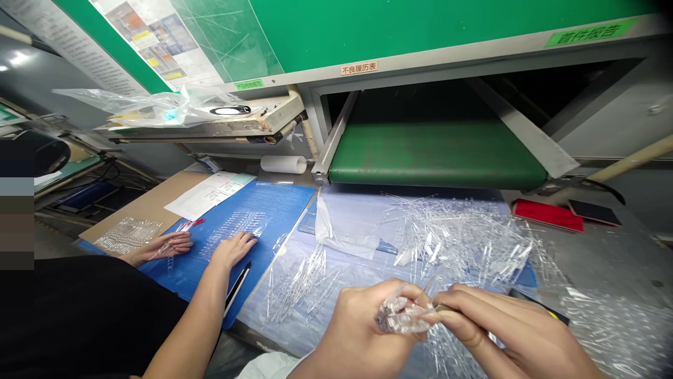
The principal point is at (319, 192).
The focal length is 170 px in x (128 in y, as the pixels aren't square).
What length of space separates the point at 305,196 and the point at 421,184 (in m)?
0.341

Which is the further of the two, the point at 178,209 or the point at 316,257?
the point at 178,209

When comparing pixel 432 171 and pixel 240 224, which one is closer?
pixel 432 171

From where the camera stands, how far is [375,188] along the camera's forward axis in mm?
539

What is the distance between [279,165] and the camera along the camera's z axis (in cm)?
64.0

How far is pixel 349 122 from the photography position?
0.613 m

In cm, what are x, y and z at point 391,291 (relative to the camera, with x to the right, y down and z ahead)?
(5.6, 10.2, 12.8)

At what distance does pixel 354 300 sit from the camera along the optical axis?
131 mm

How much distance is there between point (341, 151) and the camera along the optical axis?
1.577 ft

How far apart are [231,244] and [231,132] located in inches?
13.98

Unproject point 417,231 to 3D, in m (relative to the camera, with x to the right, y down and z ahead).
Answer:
(0.231, 0.126, 0.391)

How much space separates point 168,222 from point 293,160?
2.840ft

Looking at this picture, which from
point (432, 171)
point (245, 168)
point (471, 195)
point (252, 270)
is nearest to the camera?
point (432, 171)

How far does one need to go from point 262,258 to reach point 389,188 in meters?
0.452

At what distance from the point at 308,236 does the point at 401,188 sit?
342 mm

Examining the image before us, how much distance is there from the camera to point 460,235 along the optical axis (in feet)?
1.162

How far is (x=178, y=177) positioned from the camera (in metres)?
0.859

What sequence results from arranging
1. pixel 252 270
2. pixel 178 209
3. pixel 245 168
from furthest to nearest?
1. pixel 245 168
2. pixel 178 209
3. pixel 252 270

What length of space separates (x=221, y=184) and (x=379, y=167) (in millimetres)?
639

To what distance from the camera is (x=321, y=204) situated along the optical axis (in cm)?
51.6

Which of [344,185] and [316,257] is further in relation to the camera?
[344,185]

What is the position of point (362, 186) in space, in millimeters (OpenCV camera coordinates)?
(142, -21, 548)

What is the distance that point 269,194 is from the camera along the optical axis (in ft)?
1.985
